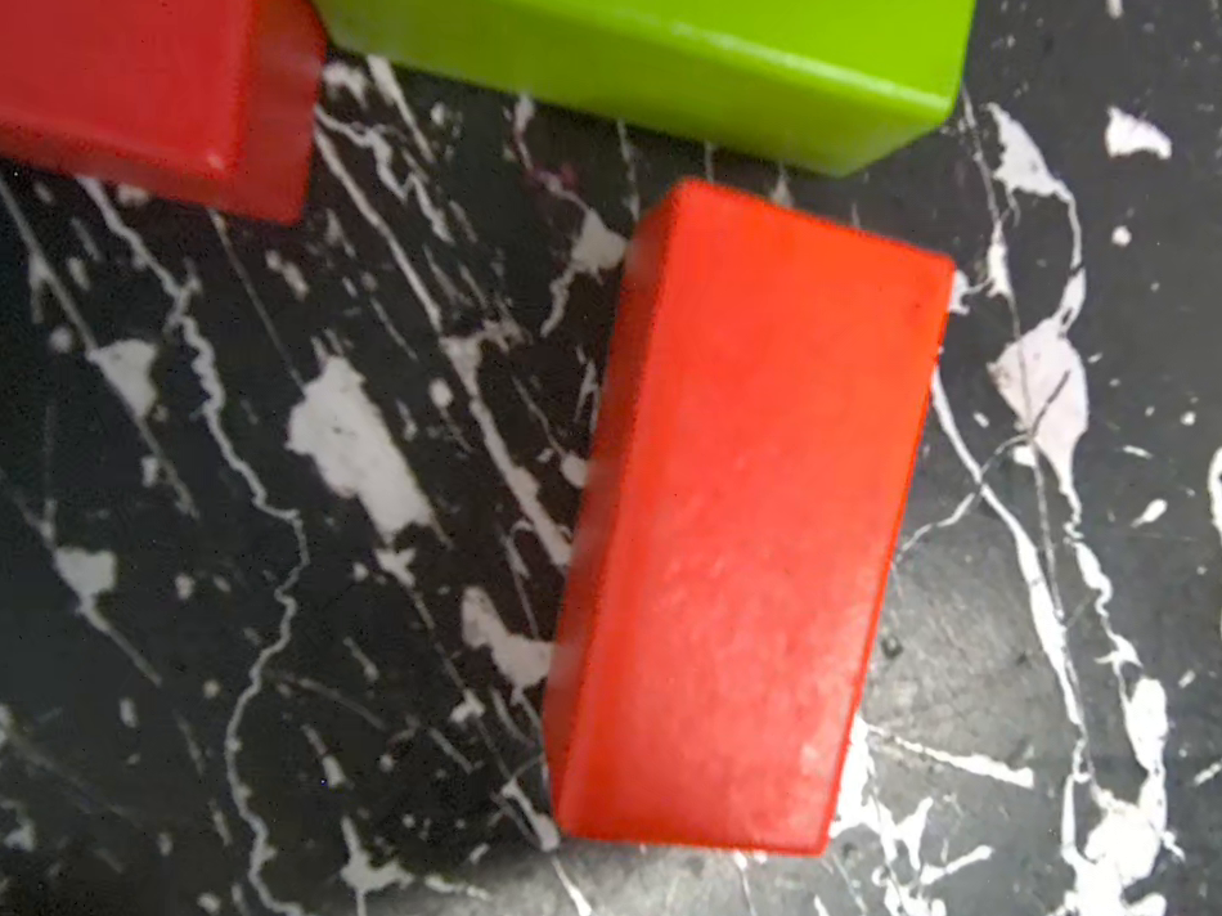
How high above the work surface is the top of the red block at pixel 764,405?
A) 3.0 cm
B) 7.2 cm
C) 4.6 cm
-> A)
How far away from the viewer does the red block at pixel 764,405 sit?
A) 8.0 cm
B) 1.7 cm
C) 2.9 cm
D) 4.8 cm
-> A)
